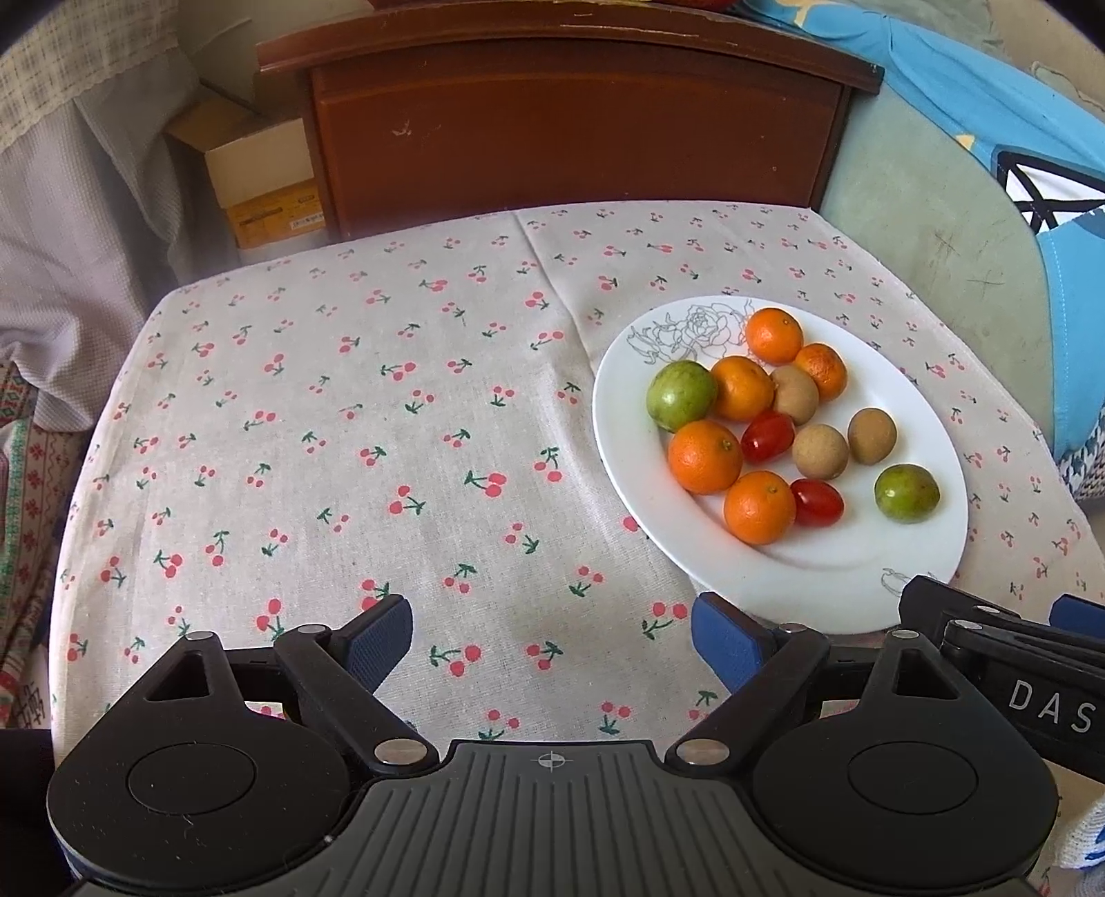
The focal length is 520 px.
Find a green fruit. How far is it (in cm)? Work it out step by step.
Position in the image: (681, 397)
Opposite edges: (647, 410), (712, 377)
Span in the image = √((712 − 647)² + (410 − 377)²) = 73 px
Actual span ≈ 3.2 cm
Depth = focal length × actual span / span in the image = 520 × 3.2 / 73 = 22.8 cm
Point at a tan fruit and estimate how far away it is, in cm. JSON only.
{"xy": [819, 450], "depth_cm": 20.7}
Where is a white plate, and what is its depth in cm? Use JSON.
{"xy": [838, 580], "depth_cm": 18.5}
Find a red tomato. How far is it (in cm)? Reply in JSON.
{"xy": [819, 502], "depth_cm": 19.5}
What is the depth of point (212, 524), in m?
0.201
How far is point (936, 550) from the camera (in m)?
0.190
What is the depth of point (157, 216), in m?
0.337
